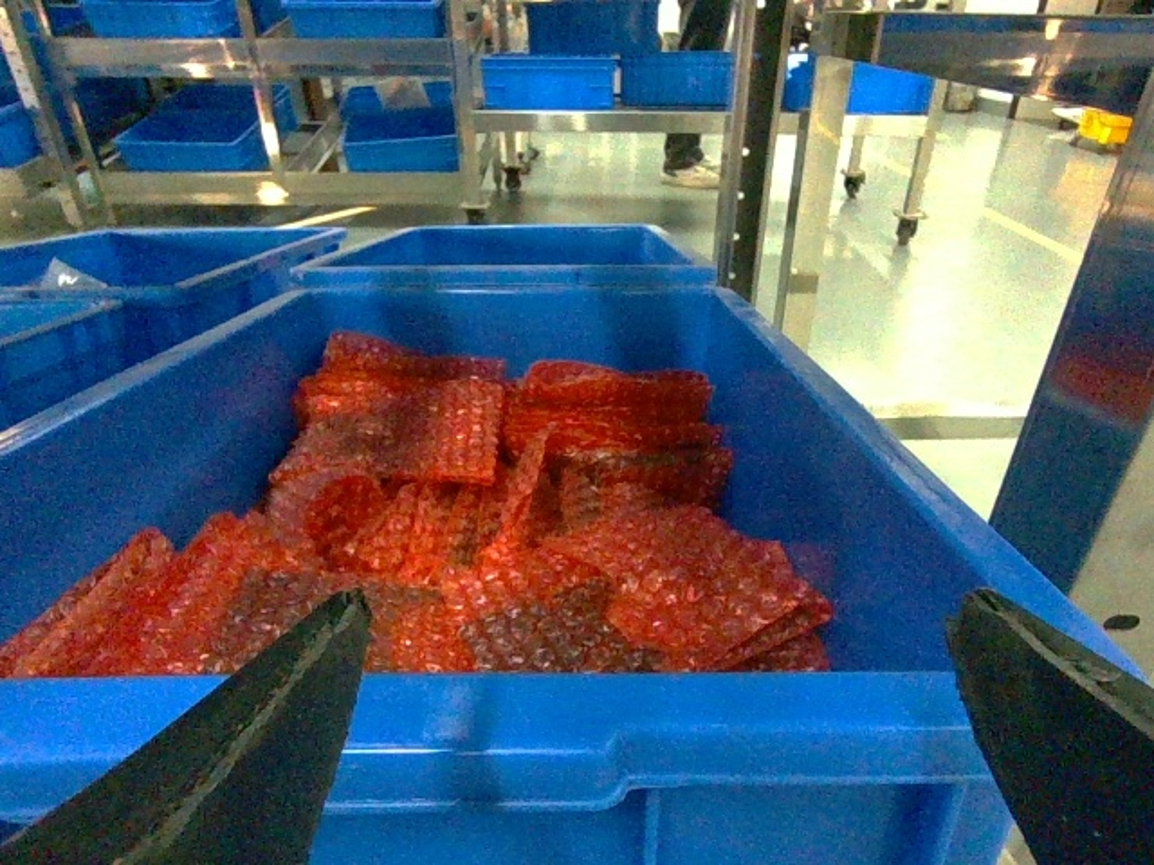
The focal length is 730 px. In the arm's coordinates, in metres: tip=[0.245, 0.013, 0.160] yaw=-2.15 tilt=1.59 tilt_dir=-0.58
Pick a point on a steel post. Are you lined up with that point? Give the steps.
Steel post: at (1108, 359)
Spot straight below the gripper: below the picture
Error right in the picture ≈ 0.159 m
Error up in the picture ≈ 0.144 m
Picture right, in the arm's axes = (cos(yaw), sin(yaw)) = (cos(-2.15), sin(-2.15)) = (-0.547, -0.837)
Picture up, in the arm's axes = (-sin(yaw), cos(yaw)) = (0.837, -0.547)
Move = error right × picture right + error up × picture up = 0.159 × (-0.547, -0.837) + 0.144 × (0.837, -0.547) = (0.034, -0.212) m
New position = tip + move = (0.245, 0.013) + (0.034, -0.212) = (0.279, -0.199) m
Length of the move = √(0.034² + (-0.212)²) = 0.215 m
Lined up (within 0.02 m)? 0.215 ≥ 0.02, so no
